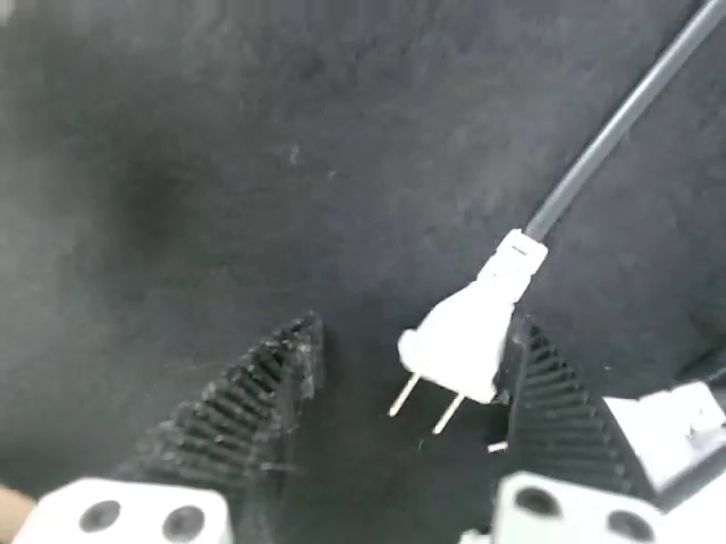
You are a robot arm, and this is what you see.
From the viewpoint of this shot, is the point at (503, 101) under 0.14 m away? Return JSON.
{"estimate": true}

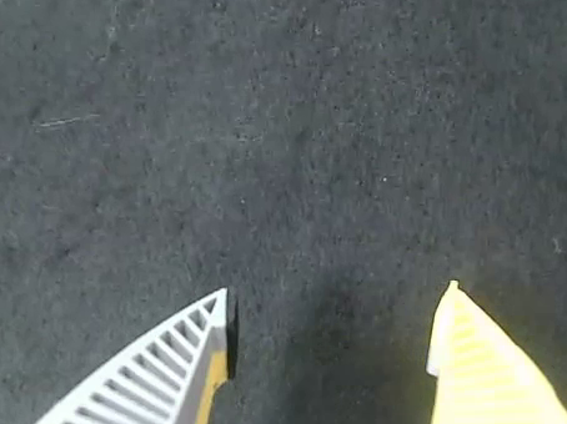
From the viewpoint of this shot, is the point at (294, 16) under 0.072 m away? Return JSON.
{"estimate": false}

